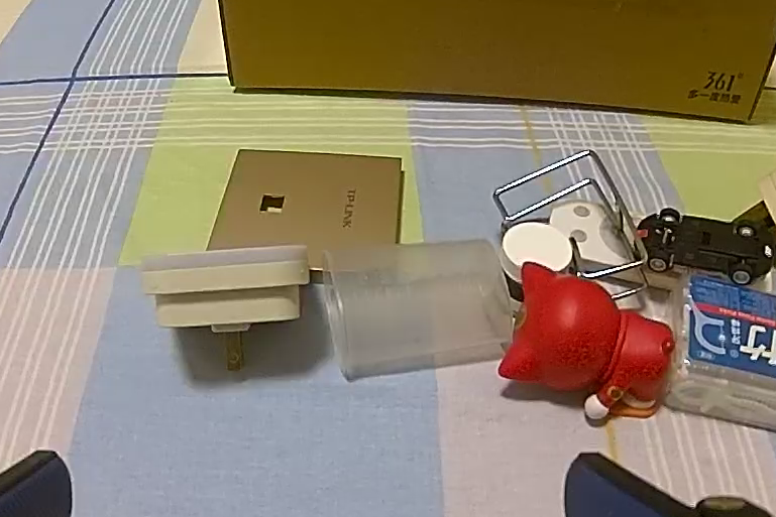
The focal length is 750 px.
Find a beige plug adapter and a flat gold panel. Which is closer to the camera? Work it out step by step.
Beige plug adapter: pixel (226, 295), depth: about 28.0 cm
Flat gold panel: pixel (310, 198), depth: about 37.3 cm
Compare the depths: 28.0 < 37.3
Answer: beige plug adapter
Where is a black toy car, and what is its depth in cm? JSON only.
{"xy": [703, 243], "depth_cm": 30.8}
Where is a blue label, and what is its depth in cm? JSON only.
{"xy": [764, 356], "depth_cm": 26.8}
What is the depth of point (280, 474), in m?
0.28
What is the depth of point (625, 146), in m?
0.41
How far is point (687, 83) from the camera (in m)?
0.41
